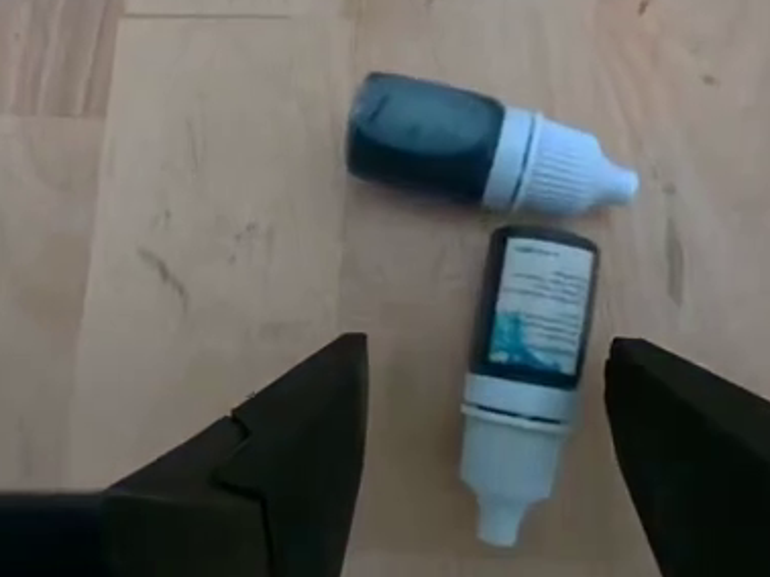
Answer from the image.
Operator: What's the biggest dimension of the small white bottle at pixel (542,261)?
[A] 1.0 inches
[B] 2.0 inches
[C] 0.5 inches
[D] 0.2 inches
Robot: [B] 2.0 inches
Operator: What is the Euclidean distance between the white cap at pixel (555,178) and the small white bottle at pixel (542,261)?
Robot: 0.6 inches
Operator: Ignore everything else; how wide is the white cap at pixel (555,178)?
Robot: 0.6 inches
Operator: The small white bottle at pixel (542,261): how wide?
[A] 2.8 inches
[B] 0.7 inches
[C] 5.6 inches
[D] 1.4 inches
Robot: [B] 0.7 inches
